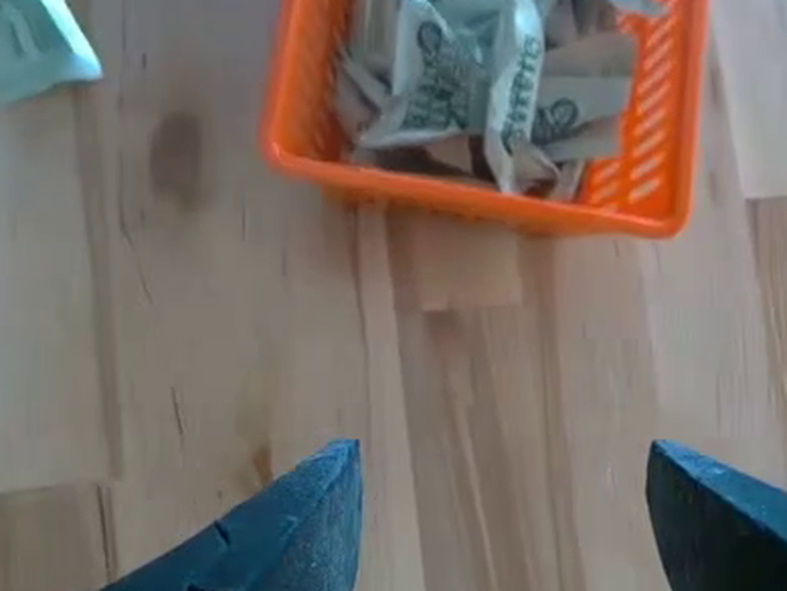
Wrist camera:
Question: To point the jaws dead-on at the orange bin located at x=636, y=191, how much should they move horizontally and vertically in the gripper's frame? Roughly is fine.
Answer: 44 mm right / 32 mm up

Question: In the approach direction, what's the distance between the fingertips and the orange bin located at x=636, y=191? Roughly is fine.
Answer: 99 mm

